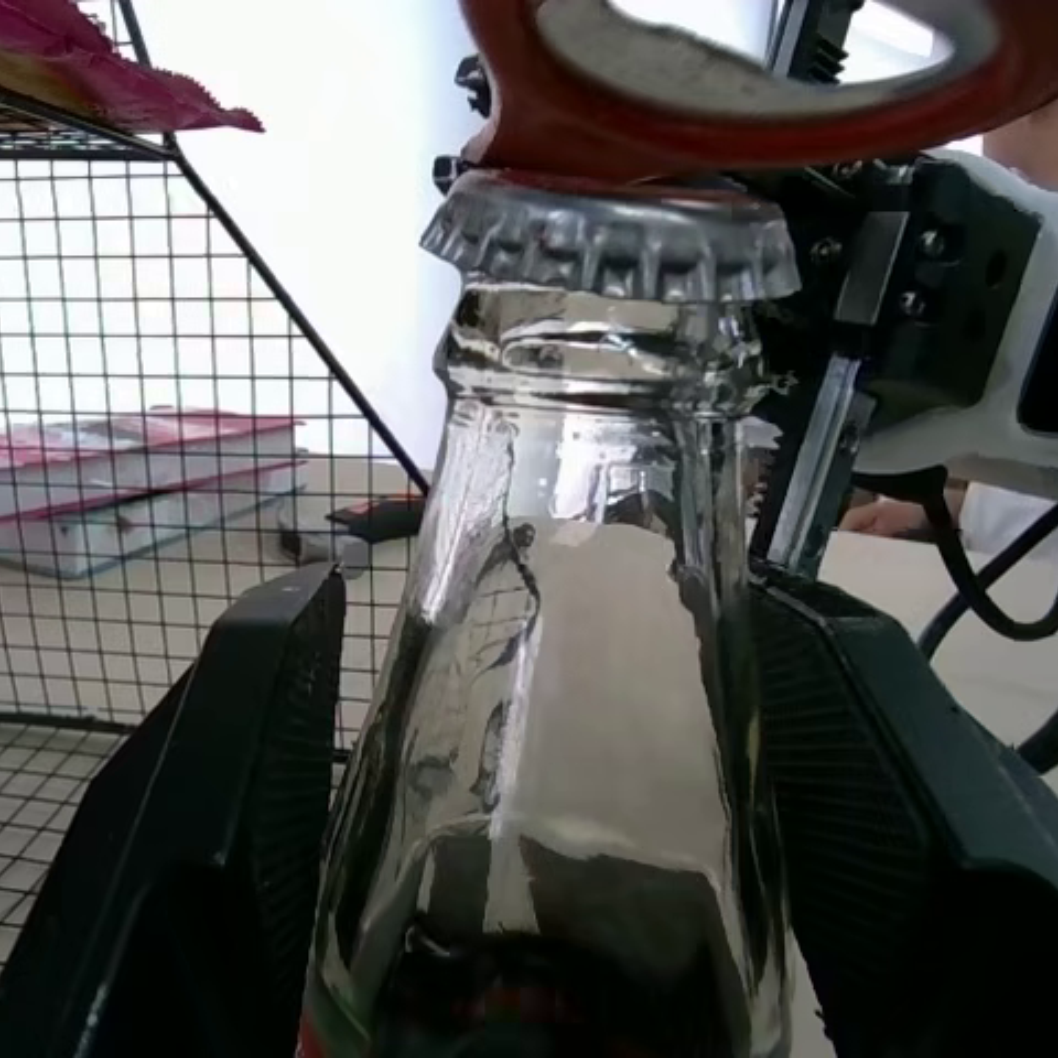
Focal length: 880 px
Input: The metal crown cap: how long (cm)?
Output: Approx. 3.1 cm.
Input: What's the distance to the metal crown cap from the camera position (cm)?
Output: Approx. 6.8 cm.
